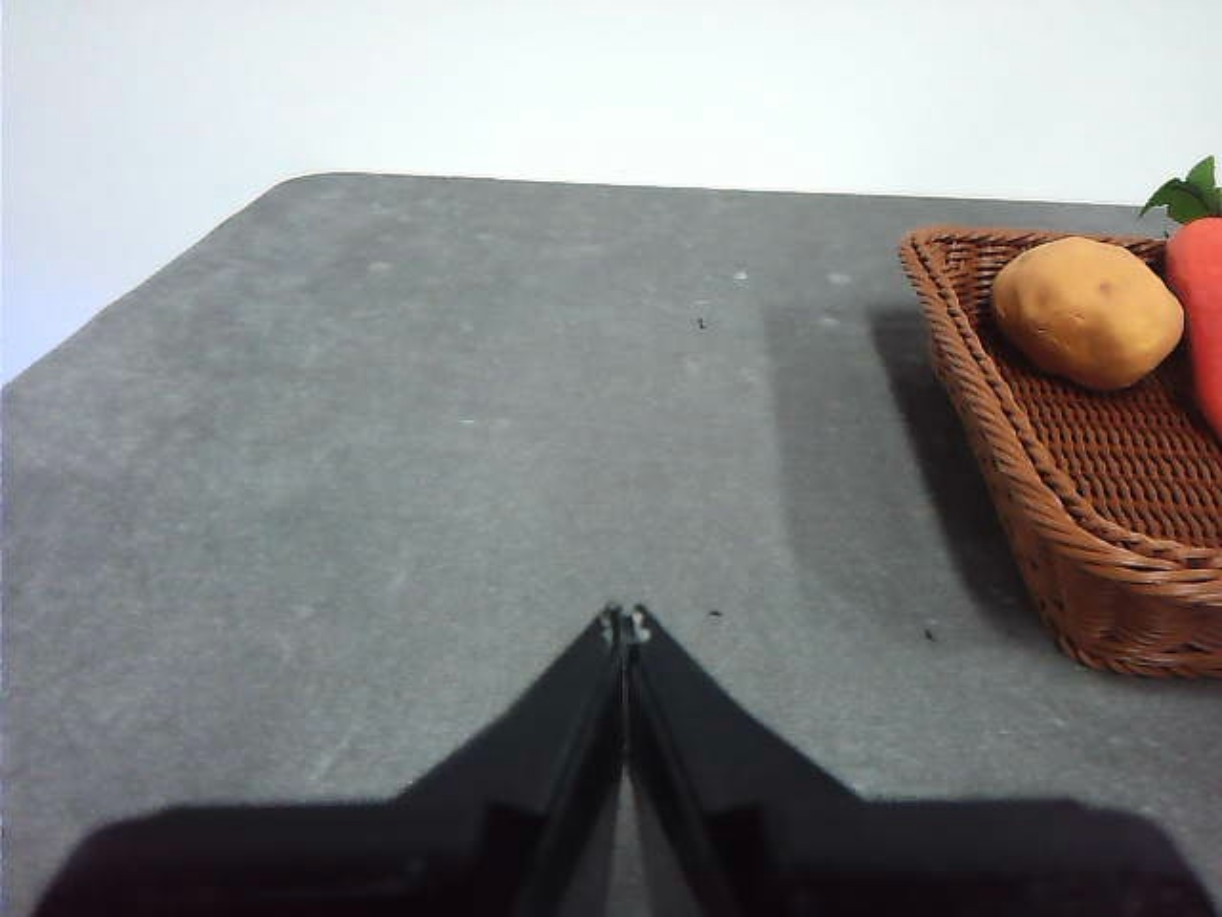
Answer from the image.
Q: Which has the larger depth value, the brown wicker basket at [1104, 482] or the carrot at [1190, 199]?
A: I think the carrot.
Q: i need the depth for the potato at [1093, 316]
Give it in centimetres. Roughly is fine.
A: Roughly 39 centimetres.
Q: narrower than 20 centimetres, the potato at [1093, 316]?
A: Yep
